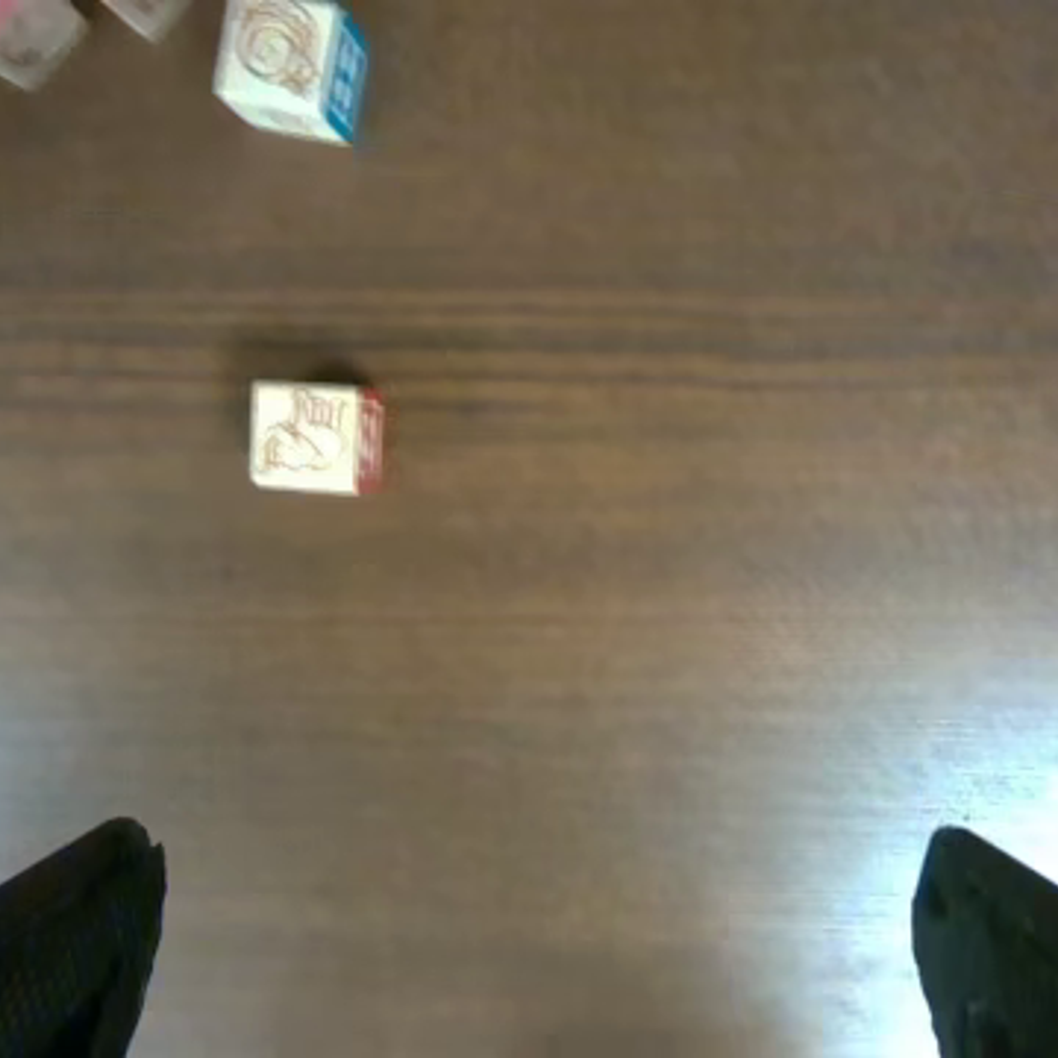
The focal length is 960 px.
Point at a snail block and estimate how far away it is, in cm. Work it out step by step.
Pixel: (295, 60)
Edge pixels: (222, 55), (364, 78)
Apparent size = √((364 - 222)² + (78 - 55)²) = 144 px
Actual size ≈ 4.1 cm
Depth = focal length · actual size / apparent size = 960 · 4.1 / 144 = 27.3 cm
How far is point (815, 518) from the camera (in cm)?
29.6
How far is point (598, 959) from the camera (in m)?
0.316
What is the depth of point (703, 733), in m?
0.306
